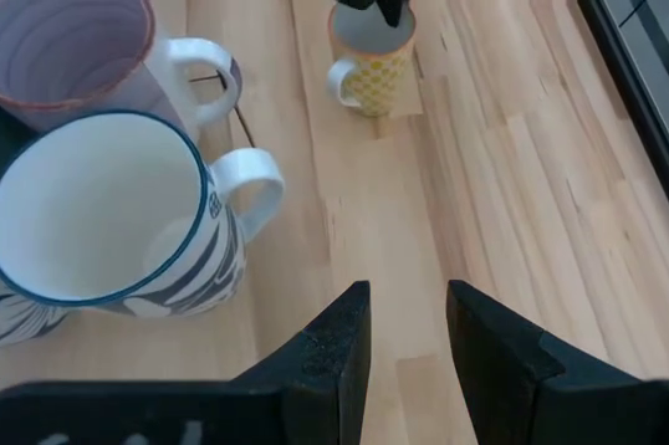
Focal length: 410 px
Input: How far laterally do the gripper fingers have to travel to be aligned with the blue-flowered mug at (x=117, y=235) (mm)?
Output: Should be 119 mm left.
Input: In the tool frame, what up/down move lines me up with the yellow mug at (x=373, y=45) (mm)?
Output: For the arm to point straight at the yellow mug at (x=373, y=45), its up/down shift in the end effector's frame is 82 mm up.
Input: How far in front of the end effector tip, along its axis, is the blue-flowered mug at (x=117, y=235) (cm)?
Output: It's 6.0 cm.
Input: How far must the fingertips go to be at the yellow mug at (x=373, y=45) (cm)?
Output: The fingertips are 33.4 cm from the yellow mug at (x=373, y=45).
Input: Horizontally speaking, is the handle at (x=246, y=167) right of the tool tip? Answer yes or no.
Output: No
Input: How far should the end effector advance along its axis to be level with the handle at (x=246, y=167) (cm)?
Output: Still 8.3 cm.
